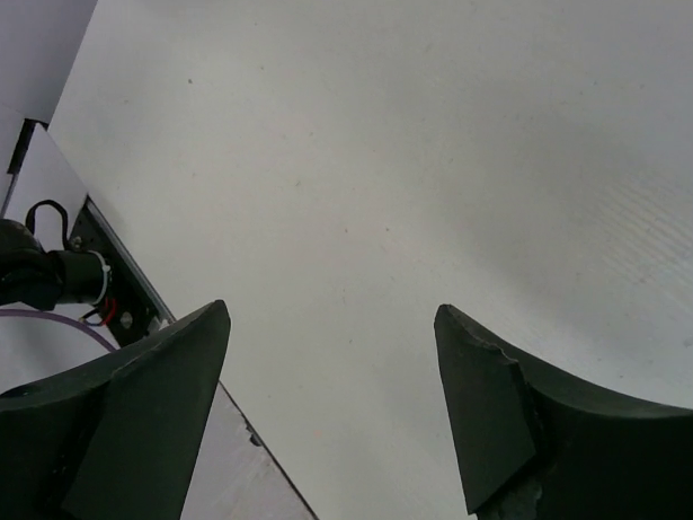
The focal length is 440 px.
Prompt: How far away from the viewer does point [473, 16] sit in centimetres?
Response: 31.1 cm

Prompt: How far is point [250, 311] from me, looking through this camera in centimetres?
Response: 41.4 cm

Prompt: Which is closest to the camera between point [138, 52] and point [563, 137]?
Response: point [563, 137]

Prompt: Find the depth of point [654, 33]. Use centimetres.
Response: 25.2 cm

Prompt: Check: point [529, 210] nearer than 68 cm to camera? Return a boolean.
Response: true

